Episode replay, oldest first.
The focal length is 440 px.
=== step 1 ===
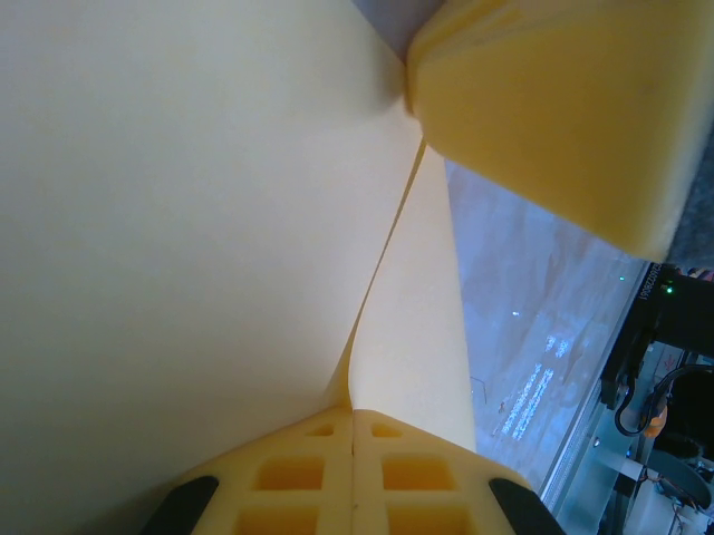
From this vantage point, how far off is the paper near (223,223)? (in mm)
Roughly 60 millimetres from the viewpoint.
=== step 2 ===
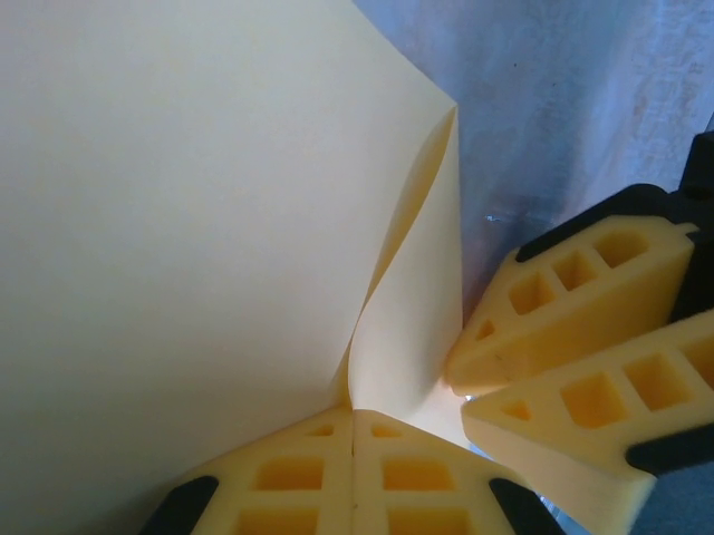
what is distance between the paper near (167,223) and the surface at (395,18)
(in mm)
Around 51 millimetres, point to point.
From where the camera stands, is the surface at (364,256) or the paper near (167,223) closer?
It looks like the paper near (167,223) is nearer.
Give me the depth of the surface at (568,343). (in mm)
Depth: 94 millimetres.
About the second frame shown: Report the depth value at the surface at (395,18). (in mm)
73 millimetres.
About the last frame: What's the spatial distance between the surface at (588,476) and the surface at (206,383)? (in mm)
Roughly 63 millimetres.
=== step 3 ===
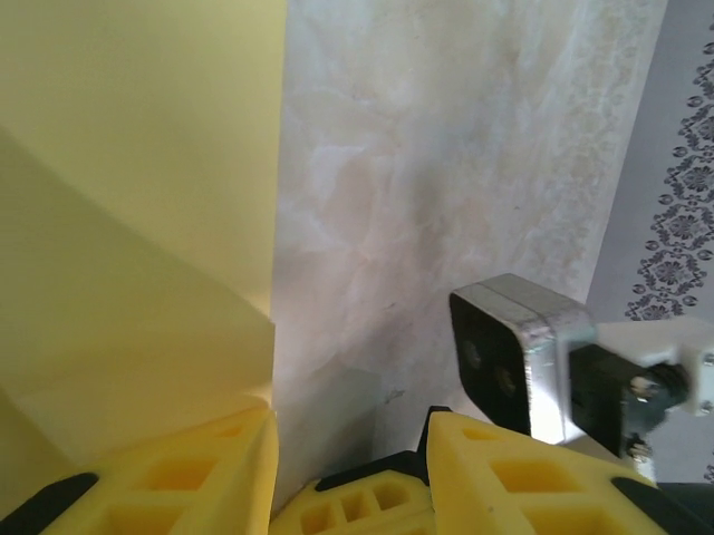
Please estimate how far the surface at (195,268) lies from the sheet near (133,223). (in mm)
It comes to 17 millimetres.
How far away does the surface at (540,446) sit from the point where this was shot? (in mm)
Its depth is about 73 millimetres.
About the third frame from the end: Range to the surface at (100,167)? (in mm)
That's 47 millimetres.
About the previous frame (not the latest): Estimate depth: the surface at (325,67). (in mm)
The camera is 66 millimetres from the surface at (325,67).
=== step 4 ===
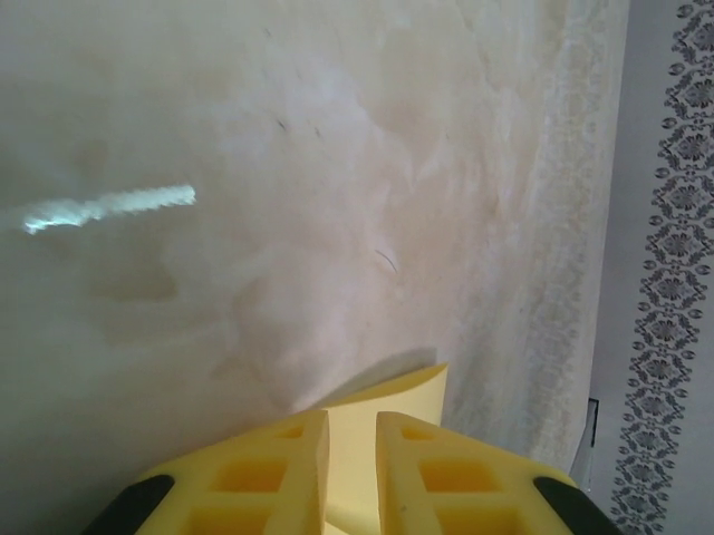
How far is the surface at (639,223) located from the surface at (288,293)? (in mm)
Straight line: 622 millimetres.
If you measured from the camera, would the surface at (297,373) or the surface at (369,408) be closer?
The closer one is the surface at (297,373).
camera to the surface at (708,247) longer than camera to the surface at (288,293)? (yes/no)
yes
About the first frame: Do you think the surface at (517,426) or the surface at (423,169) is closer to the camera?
That's the surface at (423,169).
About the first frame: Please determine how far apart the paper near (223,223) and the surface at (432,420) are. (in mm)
About 92 millimetres, straight-line.
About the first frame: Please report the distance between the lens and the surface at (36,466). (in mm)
Somewhere near 50 millimetres.
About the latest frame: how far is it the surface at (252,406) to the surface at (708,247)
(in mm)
My estimate is 650 millimetres.
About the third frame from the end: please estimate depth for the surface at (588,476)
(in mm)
71 millimetres, roughly.
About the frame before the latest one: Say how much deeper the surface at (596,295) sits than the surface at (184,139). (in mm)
527 millimetres more distance.
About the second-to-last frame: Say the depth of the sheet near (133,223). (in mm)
Roughly 80 millimetres.
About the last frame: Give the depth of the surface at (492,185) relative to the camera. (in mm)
That's 181 millimetres.
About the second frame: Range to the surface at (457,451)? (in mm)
It's roughly 71 millimetres from the lens.
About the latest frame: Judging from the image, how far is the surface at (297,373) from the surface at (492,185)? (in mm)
124 millimetres or so.
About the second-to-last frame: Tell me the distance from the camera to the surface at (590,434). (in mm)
Looks like 101 millimetres.
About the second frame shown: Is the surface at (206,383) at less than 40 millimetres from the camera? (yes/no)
no
